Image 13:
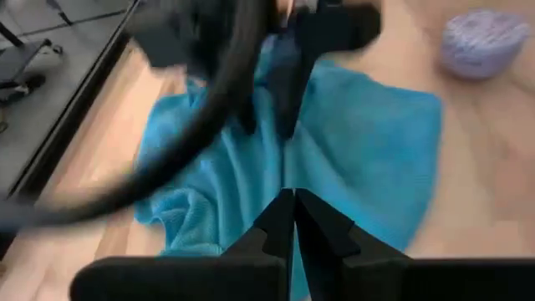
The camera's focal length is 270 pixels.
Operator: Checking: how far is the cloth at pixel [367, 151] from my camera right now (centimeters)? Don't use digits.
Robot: twenty-three centimetres
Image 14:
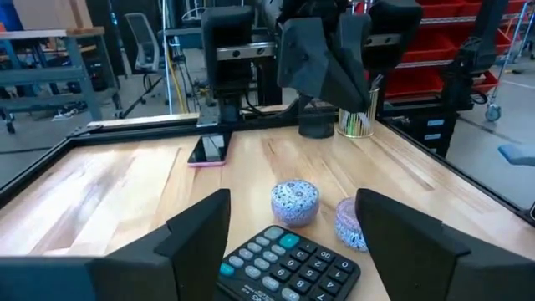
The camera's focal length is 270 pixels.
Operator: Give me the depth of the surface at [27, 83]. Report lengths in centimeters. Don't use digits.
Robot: two hundred forty-seven centimetres
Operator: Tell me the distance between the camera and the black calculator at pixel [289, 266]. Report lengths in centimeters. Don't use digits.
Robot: twenty-seven centimetres
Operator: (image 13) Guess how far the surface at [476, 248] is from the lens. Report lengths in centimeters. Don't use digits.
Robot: eighteen centimetres
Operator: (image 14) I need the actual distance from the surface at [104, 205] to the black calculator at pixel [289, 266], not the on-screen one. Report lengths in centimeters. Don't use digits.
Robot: thirty-two centimetres
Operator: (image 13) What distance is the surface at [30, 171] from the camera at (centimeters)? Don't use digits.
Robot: thirty centimetres
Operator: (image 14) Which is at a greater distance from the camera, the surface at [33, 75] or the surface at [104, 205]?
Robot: the surface at [33, 75]
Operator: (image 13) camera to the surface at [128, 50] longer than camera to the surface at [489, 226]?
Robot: yes
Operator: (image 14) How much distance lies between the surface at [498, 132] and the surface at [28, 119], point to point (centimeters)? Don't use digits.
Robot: five hundred twenty centimetres
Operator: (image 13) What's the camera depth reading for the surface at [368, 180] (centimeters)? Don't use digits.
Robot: twenty-two centimetres
